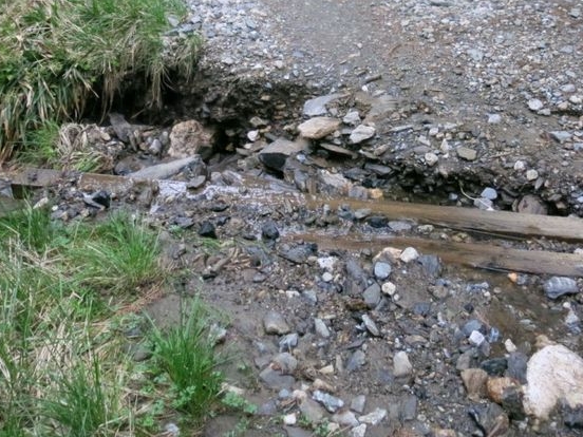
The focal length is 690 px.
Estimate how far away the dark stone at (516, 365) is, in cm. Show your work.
Edges: (518, 351), (514, 379)
Real size ≈ 12.5 cm
Size in pixels = √((518 - 514)² + (379 - 351)²) = 28 px
Distance from the camera = focal length × real size / size in pixels = 690 × 12.5 / 28 = 308.0 cm
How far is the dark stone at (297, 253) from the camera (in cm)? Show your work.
Edges: (279, 254), (315, 252)
Real size ≈ 19.6 cm
Size in pixels = √((315 - 279)² + (254 - 252)²) = 36 px
Distance from the camera = focal length × real size / size in pixels = 690 × 19.6 / 36 = 375.7 cm
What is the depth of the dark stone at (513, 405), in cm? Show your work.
Edges: (510, 386), (515, 419)
Real size ≈ 14.0 cm
Size in pixels = √((515 - 510)² + (419 - 386)²) = 33 px
Distance from the camera = focal length × real size / size in pixels = 690 × 14.0 / 33 = 292.7 cm
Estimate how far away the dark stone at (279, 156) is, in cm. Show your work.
Edges: (266, 168), (299, 138)
Real size ≈ 30.4 cm
Size in pixels = √((299 - 266)² + (168 - 138)²) = 45 px
Distance from the camera = focal length × real size / size in pixels = 690 × 30.4 / 45 = 466.1 cm
